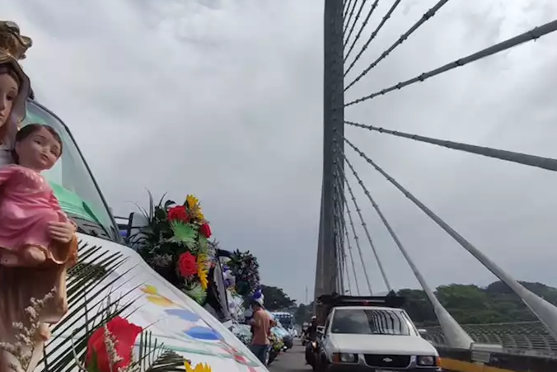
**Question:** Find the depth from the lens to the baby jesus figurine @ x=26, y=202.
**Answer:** approximately 41.9 in

